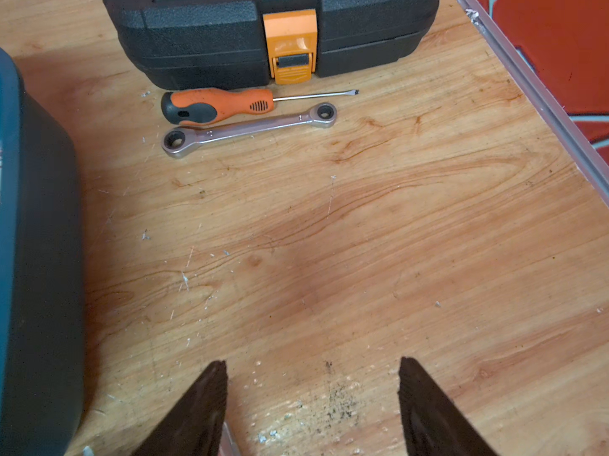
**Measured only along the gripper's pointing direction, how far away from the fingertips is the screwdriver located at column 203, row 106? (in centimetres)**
16.2

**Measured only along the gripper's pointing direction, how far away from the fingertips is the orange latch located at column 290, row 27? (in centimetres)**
16.7

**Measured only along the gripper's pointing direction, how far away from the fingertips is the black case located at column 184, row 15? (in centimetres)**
15.5

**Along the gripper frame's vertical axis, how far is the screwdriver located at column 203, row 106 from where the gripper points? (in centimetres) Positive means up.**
6.1

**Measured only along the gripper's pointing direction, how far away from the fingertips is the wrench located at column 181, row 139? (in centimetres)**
15.9

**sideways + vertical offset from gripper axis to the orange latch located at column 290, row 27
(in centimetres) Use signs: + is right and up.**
[-1.9, 10.9]

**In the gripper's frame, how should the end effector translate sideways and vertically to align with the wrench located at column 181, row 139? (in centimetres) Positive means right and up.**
[-10.6, 3.9]

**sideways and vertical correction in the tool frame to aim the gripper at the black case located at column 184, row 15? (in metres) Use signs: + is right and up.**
[-0.087, 0.115]

